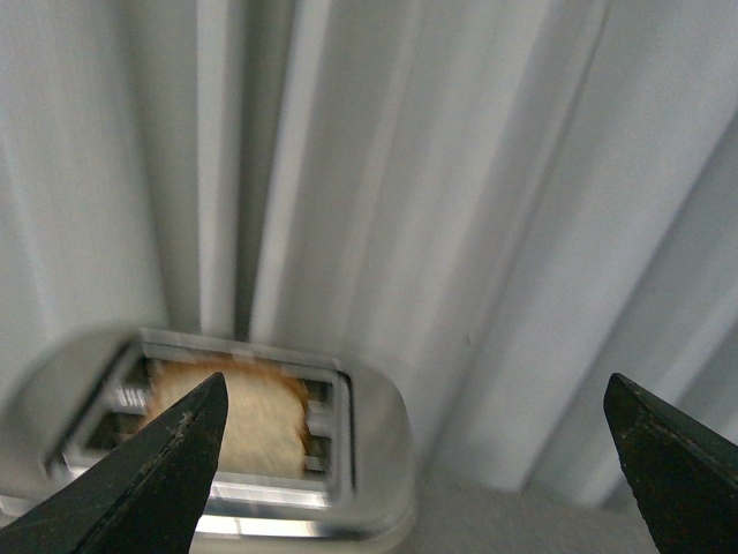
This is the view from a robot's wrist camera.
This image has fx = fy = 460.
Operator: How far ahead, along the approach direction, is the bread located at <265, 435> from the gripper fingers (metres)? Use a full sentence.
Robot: The remaining forward travel before the fingers are even with the bread located at <265, 435> is 0.12 m.
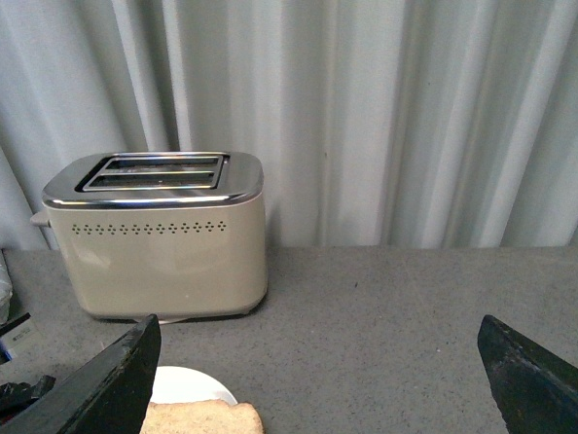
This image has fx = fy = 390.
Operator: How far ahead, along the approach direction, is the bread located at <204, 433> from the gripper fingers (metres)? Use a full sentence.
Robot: The remaining forward travel before the fingers are even with the bread located at <204, 433> is 0.14 m.
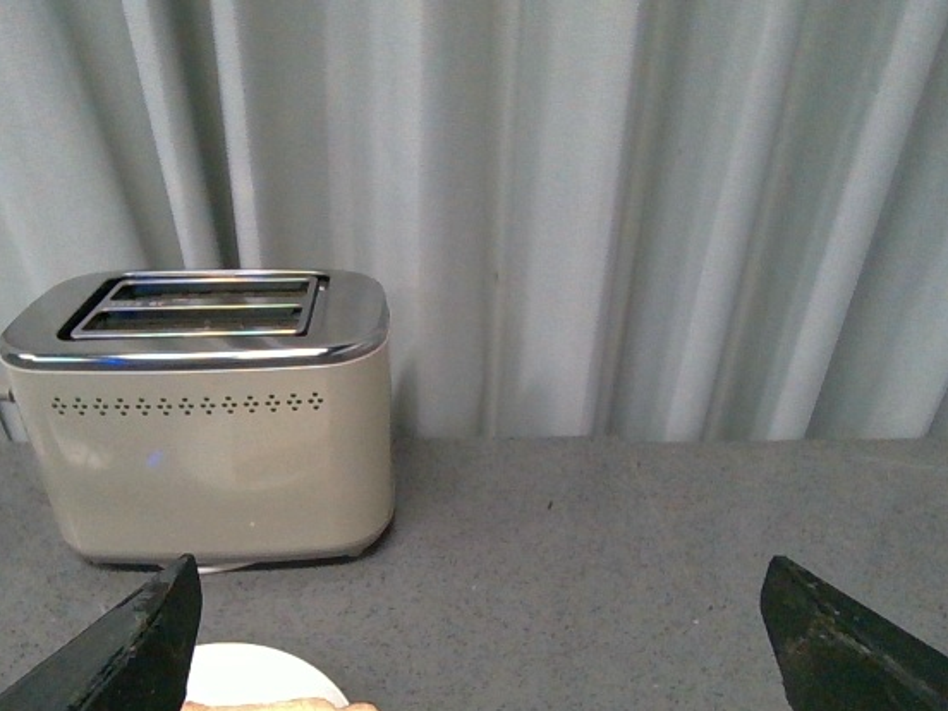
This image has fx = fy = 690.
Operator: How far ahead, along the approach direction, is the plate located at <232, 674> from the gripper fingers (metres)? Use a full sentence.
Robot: The remaining forward travel before the fingers are even with the plate located at <232, 674> is 0.21 m.
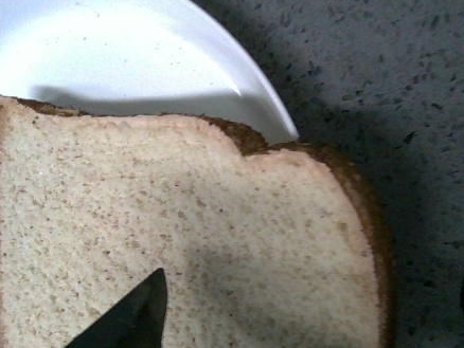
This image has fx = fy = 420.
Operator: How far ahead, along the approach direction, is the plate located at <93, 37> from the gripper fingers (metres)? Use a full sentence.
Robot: The remaining forward travel before the fingers are even with the plate located at <93, 37> is 0.07 m.
